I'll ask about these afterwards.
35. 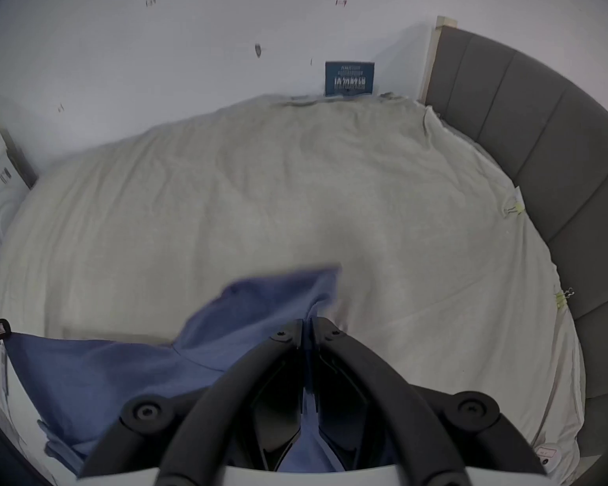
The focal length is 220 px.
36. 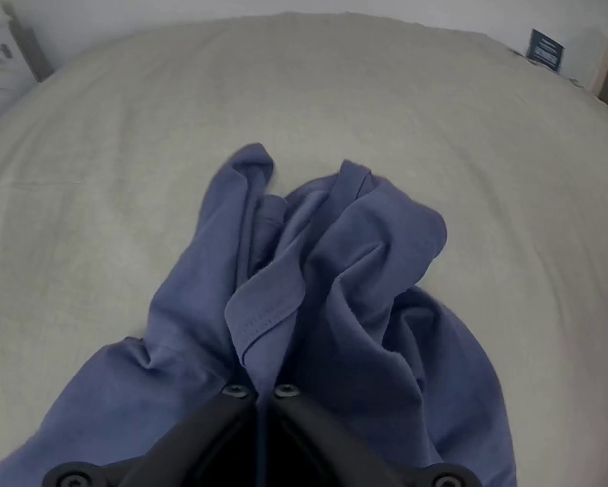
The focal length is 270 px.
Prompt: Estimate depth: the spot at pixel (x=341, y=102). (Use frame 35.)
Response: 23.8 inches

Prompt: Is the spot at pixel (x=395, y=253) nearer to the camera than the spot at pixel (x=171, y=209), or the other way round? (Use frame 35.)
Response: the spot at pixel (x=395, y=253)

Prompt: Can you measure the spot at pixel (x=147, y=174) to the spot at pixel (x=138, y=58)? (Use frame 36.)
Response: 17.5 inches

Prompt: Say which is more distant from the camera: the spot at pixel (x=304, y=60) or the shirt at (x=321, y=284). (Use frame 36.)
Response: the spot at pixel (x=304, y=60)

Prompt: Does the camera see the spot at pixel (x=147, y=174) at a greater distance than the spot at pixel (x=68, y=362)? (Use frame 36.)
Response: yep

